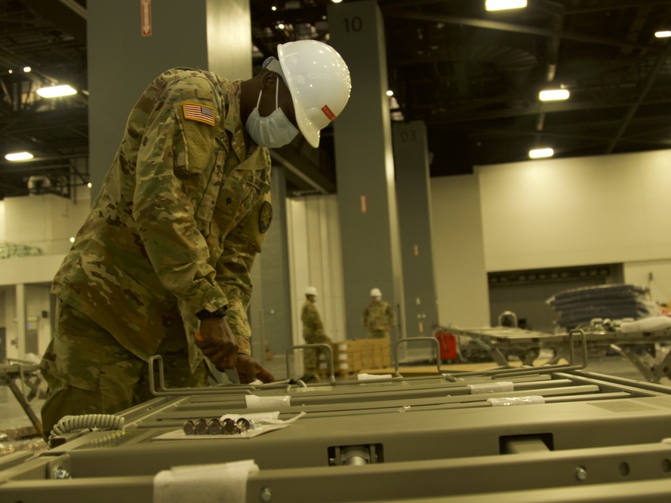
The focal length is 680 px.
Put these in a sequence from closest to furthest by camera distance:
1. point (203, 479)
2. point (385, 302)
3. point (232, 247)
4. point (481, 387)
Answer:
point (203, 479), point (481, 387), point (232, 247), point (385, 302)

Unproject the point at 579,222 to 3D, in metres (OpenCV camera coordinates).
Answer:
(7.99, -0.94, 22.19)

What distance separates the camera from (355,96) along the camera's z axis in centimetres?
1202

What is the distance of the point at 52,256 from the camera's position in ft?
30.7

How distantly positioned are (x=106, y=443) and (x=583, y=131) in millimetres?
23274

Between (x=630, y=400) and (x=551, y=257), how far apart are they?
861 inches

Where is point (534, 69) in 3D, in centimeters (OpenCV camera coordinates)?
(507, -464, 1732)

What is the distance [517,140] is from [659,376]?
1763 cm

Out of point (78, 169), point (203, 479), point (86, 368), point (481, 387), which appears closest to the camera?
point (203, 479)

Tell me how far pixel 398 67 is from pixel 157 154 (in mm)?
16443

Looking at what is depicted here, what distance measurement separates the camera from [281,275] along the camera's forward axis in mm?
19464

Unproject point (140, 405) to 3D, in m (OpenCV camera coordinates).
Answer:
(-0.51, 0.41, 1.81)

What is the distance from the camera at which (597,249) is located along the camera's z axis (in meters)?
22.1

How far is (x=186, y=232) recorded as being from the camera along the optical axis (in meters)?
2.10

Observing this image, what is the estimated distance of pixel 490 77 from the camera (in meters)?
17.8

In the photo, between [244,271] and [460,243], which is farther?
[460,243]

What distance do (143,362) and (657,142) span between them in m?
23.4

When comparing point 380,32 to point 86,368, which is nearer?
point 86,368

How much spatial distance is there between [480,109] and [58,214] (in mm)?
12264

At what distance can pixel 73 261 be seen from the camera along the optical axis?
2.39 m

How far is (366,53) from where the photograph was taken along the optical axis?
12092 mm

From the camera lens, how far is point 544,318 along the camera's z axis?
23.4 m

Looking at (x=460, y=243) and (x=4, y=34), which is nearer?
(x=4, y=34)
